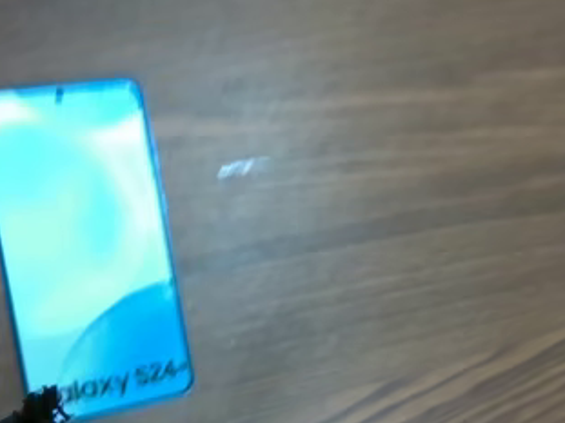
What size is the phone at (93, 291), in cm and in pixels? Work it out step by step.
Physical span ~ 15.7 cm
Edges: (56, 86), (115, 411)
Span in the image = sqrt((115 - 56)**2 + (411 - 86)**2) = 330 px
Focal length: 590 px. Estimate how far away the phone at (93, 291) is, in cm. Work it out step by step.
Depth = focal length * physical span / span in the image = 590 * 15.7 / 330 = 28.1 cm
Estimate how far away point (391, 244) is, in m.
0.336
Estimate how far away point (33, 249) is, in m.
0.272
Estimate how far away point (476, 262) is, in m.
0.353
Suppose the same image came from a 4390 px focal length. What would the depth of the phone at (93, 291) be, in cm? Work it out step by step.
Depth = focal length * physical span / span in the image = 4390 * 15.7 / 330 = 208.9 cm
